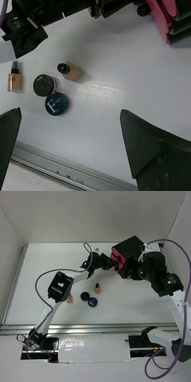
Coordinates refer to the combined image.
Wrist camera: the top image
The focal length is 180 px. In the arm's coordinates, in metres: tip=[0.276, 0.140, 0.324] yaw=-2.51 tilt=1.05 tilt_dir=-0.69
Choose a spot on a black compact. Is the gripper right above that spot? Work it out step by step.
Black compact: pixel (44, 84)
Where the gripper would land: (125, 113)
Gap right in the image ~ -0.207 m
Gap up in the image ~ 0.080 m
Image right, in the arm's axes = (cos(yaw), sin(yaw)) = (cos(-2.51), sin(-2.51)) = (-0.807, -0.590)
Image up, in the arm's axes = (-sin(yaw), cos(yaw)) = (0.590, -0.807)
Move = gap right * image right + gap up * image up = -0.207 * (-0.807, -0.590) + 0.080 * (0.590, -0.807) = (0.214, 0.058) m
New position = tip + move = (0.276, 0.140) + (0.214, 0.058) = (0.490, 0.198) m
Length of the move = sqrt(0.214**2 + 0.058**2) = 0.222 m
Lined up (within 0.02 m)? 0.222 >= 0.02, so no
